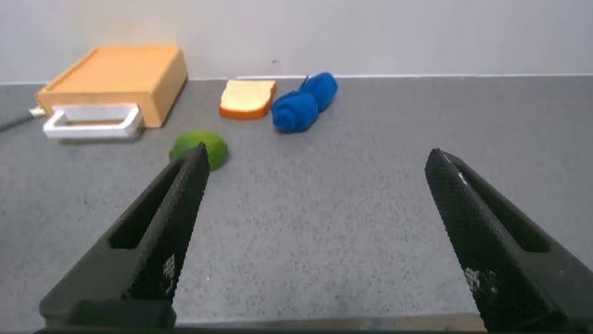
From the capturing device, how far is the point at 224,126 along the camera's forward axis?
1.868 feet

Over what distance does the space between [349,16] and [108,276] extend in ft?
2.27

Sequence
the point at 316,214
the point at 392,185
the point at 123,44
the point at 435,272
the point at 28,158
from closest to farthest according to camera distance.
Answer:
the point at 435,272
the point at 316,214
the point at 392,185
the point at 28,158
the point at 123,44

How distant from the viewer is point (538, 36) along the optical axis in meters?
0.68

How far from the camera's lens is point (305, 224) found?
40.0 centimetres

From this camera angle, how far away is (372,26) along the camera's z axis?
653mm

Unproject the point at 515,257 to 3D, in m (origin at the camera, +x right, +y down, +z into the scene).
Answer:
(0.055, 0.022, 0.074)

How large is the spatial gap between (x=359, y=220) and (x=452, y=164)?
0.31 metres

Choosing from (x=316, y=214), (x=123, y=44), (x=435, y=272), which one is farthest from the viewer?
(x=123, y=44)

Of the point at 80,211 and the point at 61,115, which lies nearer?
the point at 80,211

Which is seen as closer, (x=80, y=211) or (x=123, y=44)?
(x=80, y=211)

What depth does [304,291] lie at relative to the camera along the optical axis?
0.33 m

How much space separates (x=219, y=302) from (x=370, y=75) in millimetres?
609

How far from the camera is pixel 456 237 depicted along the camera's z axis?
102mm

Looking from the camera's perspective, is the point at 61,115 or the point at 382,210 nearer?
the point at 382,210

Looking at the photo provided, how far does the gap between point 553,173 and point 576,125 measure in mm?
186

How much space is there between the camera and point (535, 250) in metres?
0.08

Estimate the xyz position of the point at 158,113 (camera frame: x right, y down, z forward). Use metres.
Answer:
(-0.246, -0.103, 0.545)

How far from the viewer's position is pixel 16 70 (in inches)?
26.99

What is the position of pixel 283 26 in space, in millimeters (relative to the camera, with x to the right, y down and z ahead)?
(-24, -310, 647)

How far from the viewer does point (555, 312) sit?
6.1cm

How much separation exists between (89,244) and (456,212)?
42.6 cm
